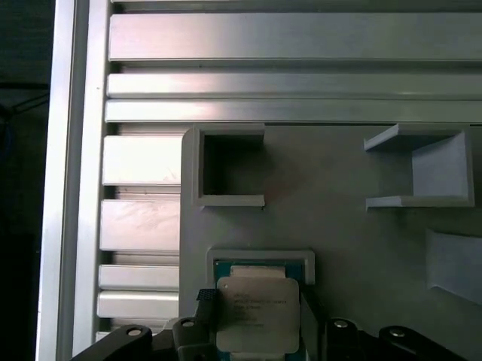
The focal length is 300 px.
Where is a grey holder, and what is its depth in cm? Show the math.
Pixel: (437, 150)
Edge pixels: (418, 124), (419, 206)
Size in pixels = √((419 − 418)² + (206 − 124)²) = 82 px
Physical size ≈ 3.8 cm
Depth = focal length × physical size ÷ size in pixels = 300 × 3.8 ÷ 82 = 13.9 cm
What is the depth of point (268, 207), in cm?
17.4
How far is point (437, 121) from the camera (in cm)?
18.0
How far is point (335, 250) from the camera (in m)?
0.170
